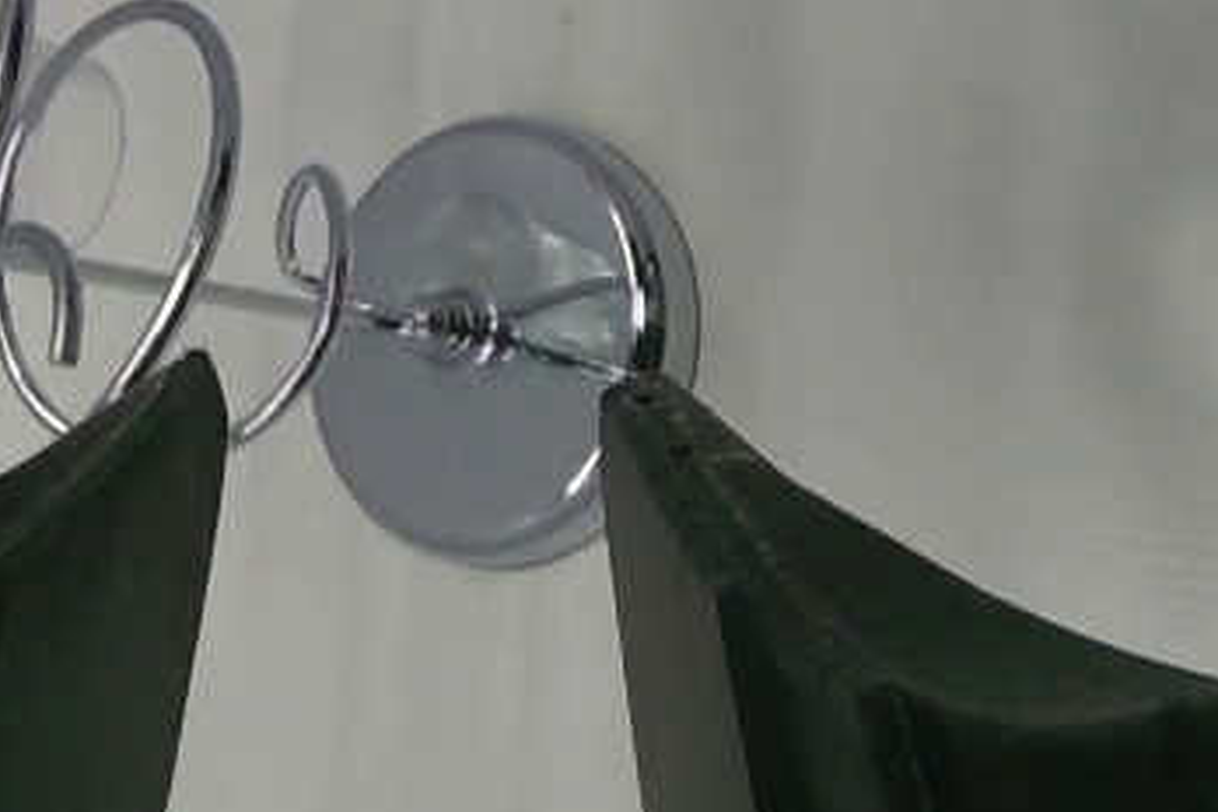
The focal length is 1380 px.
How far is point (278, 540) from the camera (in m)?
0.504
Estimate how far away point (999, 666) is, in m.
0.071
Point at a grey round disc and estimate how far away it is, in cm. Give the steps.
Location: (523, 222)
Edges: (465, 562), (559, 128)
Size in pixels = sqrt((559 - 465)^2 + (562 - 128)^2) = 444 px
True size: about 14.1 cm
Distance = focal length * true size / size in pixels = 1380 * 14.1 / 444 = 43.8 cm
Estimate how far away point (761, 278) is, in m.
0.400
